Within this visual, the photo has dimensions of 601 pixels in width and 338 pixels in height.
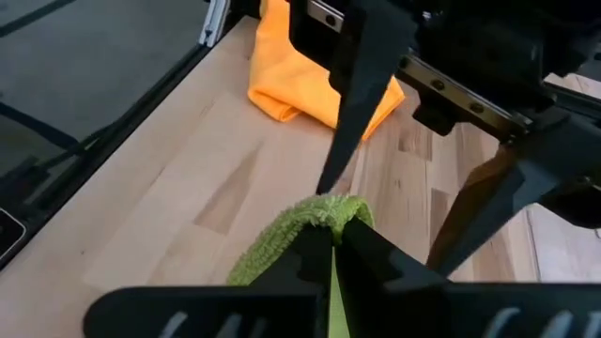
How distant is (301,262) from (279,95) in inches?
11.75

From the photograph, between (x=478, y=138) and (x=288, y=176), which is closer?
(x=288, y=176)

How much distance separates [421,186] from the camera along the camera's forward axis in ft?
1.088

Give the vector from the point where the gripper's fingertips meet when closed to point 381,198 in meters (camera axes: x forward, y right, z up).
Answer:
(0.201, 0.066, -0.010)

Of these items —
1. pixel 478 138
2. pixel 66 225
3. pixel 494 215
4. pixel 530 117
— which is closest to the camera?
pixel 494 215

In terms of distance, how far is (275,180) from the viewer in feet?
0.977

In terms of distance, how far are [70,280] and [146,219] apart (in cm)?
6.3

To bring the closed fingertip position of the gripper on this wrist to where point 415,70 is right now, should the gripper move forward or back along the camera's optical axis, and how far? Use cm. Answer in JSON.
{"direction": "forward", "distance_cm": 2.9}

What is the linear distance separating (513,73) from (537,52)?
0.011m

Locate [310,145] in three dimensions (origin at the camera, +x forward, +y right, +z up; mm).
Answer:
(335, 5, 28)

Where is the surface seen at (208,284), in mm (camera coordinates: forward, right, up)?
(230, -74, -86)

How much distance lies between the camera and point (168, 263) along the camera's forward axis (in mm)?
233

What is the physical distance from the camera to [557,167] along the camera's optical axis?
11.4cm

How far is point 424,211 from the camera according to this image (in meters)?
0.312

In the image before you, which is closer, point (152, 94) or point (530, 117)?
point (530, 117)

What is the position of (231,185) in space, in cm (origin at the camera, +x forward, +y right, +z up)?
(28.5, -7.0, -1.4)

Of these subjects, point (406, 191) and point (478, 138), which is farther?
point (478, 138)

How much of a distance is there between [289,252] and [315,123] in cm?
29.4

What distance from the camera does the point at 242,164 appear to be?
301 millimetres

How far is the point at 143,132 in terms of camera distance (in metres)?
0.300

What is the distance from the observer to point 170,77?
35.4 centimetres

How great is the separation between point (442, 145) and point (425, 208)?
107 millimetres

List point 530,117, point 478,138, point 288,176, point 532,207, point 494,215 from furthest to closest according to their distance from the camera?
point 478,138
point 532,207
point 288,176
point 530,117
point 494,215

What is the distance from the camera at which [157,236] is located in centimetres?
24.3

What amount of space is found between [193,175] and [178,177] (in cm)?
1.3

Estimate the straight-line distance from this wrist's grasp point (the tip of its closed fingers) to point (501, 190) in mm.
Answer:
63

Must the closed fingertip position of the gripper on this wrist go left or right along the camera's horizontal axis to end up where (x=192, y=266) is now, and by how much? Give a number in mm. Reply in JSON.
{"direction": "left", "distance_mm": 98}
